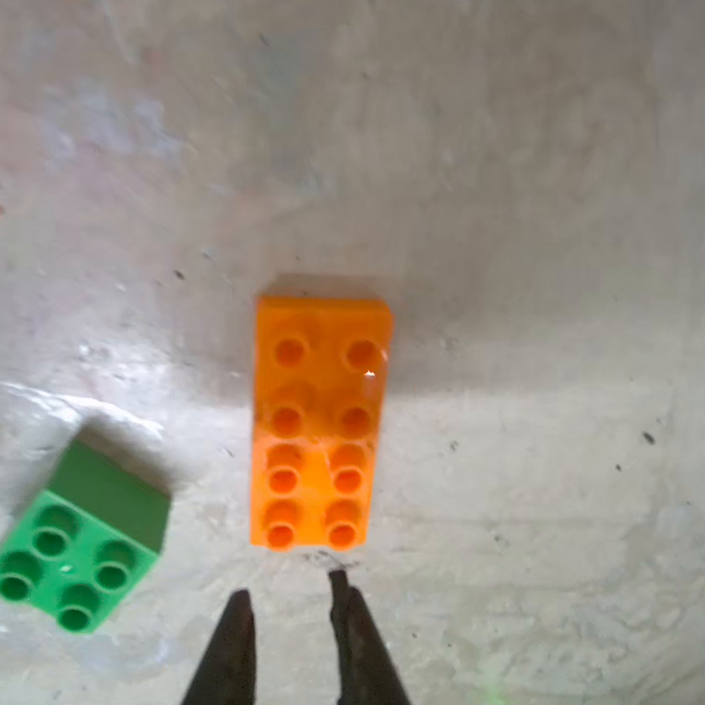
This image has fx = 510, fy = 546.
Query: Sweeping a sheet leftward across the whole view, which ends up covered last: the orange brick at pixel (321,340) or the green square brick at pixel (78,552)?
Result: the green square brick
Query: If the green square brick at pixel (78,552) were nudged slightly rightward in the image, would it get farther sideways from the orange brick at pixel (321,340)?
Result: no
